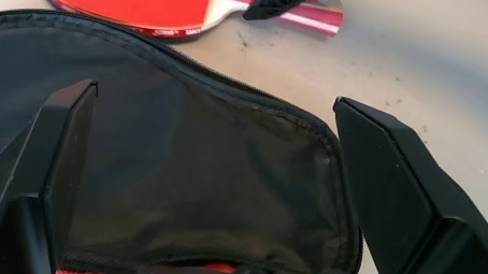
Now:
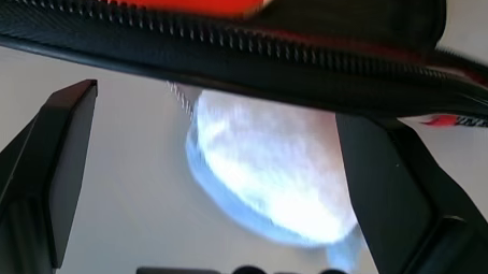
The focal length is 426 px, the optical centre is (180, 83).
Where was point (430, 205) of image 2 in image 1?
on the gripper
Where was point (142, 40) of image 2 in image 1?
moved
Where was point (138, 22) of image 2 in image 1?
moved
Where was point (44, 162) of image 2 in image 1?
on the gripper
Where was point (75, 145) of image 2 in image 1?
on the gripper
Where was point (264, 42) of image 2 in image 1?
moved
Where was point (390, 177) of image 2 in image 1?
on the gripper
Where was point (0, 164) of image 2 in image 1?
on the gripper
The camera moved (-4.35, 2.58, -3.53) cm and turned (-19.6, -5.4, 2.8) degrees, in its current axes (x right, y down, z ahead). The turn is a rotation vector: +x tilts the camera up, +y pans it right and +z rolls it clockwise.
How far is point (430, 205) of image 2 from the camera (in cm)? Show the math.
Same point in image 1: it moves with the camera, so can't triangulate
Depth by eye ≈ 8.0 cm
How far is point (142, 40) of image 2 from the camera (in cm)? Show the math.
Same point in image 1: it moved, so can't triangulate
Depth by eye ≈ 8.9 cm
